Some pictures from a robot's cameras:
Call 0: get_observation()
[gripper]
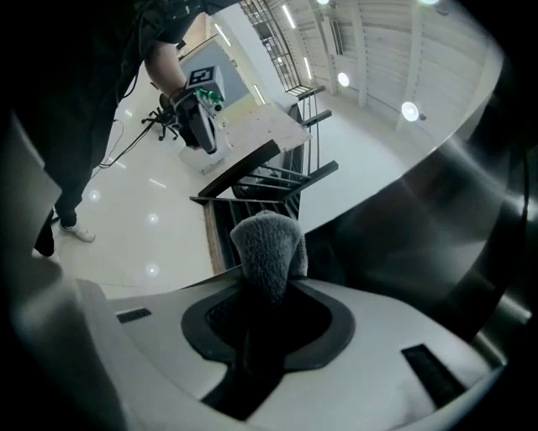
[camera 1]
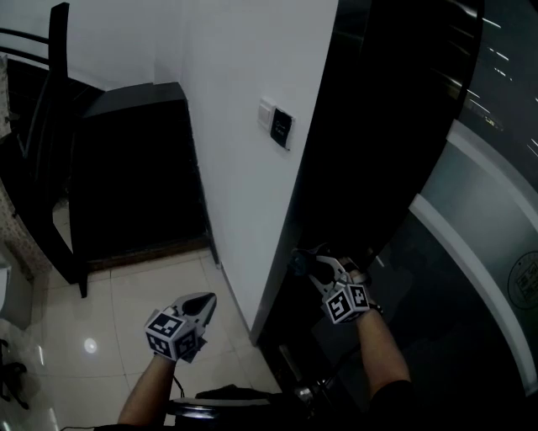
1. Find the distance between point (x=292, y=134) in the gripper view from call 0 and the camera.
1.60 m
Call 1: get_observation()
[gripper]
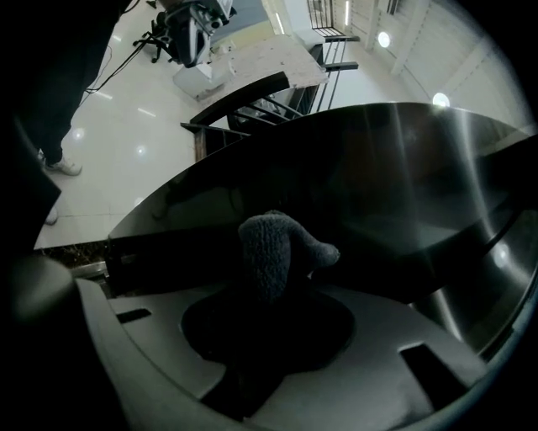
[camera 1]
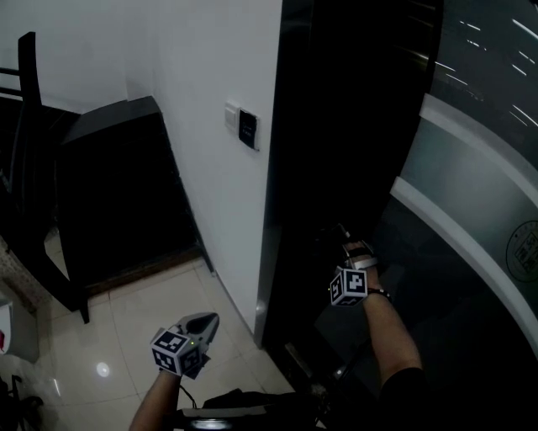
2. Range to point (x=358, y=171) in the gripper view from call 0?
2.81 m
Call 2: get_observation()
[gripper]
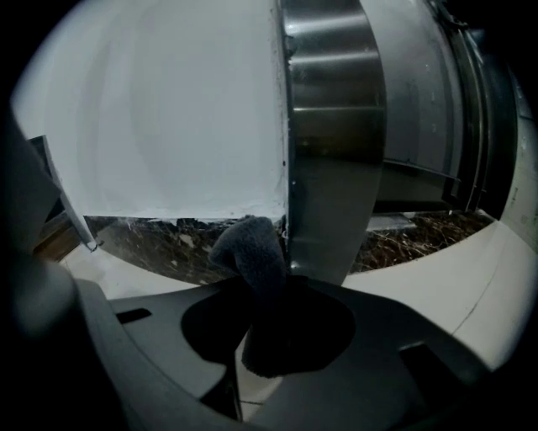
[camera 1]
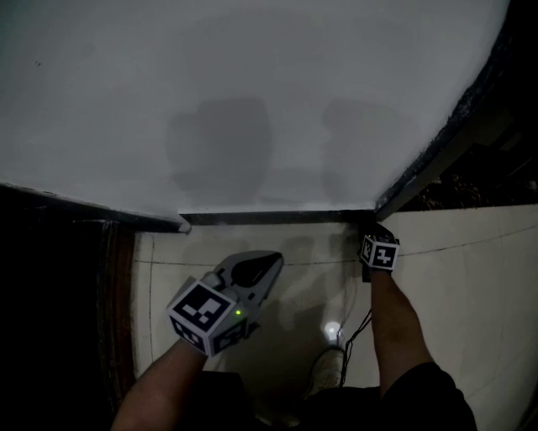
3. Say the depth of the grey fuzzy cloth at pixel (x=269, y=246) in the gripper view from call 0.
0.09 m
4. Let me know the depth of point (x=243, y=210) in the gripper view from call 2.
0.12 m
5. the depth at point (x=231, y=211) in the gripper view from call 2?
0.12 m
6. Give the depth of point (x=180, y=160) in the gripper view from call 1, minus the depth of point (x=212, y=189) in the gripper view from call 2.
1.01 m
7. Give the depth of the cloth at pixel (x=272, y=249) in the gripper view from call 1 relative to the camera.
0.08 m
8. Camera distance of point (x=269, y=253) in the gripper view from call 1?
0.08 m
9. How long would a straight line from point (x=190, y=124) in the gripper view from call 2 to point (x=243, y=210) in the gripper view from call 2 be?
0.09 m
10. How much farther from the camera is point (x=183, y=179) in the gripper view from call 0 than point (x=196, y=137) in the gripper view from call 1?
0.22 m
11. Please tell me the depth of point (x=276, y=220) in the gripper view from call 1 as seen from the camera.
0.09 m
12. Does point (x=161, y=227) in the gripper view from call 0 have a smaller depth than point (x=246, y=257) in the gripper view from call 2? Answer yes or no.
no
